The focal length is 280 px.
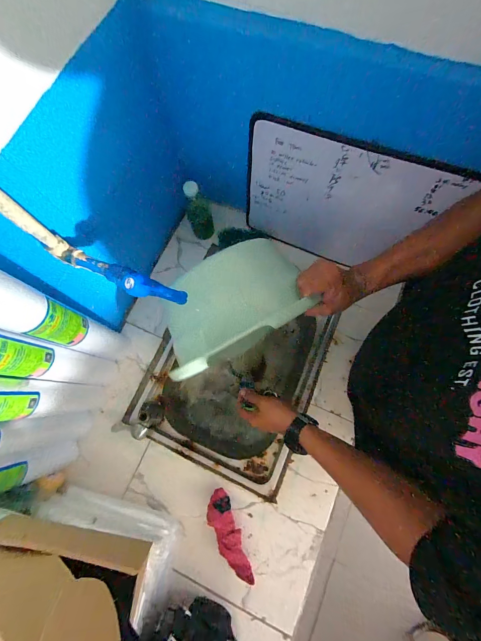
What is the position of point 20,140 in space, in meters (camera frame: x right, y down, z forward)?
(-0.281, -0.229, 0.355)

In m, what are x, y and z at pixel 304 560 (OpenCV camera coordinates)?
(0.125, 0.465, 0.561)

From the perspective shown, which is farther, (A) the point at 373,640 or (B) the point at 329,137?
(A) the point at 373,640

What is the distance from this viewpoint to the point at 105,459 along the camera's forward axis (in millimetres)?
605

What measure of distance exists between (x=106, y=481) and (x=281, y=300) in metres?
0.526

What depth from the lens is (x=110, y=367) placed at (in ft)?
2.202

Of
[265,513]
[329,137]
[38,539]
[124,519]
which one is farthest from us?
[265,513]

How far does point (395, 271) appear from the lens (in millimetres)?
441

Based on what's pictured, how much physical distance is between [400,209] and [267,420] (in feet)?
1.504

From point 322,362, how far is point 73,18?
78.6 centimetres

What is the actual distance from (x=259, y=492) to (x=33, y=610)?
0.416 meters

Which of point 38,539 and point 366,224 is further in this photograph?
point 366,224

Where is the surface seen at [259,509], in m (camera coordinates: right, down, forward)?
(0.038, 0.385, 0.588)

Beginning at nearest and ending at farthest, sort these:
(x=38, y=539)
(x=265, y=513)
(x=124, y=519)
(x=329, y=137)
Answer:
(x=38, y=539) < (x=329, y=137) < (x=124, y=519) < (x=265, y=513)

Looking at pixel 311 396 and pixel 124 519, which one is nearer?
pixel 124 519

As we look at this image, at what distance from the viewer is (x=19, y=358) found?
0.380 meters

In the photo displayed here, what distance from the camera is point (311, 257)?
721 millimetres

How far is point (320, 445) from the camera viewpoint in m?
0.469

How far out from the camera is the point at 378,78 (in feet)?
1.186

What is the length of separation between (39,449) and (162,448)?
228 mm

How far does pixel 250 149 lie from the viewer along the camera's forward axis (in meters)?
0.533

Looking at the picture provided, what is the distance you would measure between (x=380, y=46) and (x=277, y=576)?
0.859m

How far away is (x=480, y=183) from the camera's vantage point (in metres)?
0.419
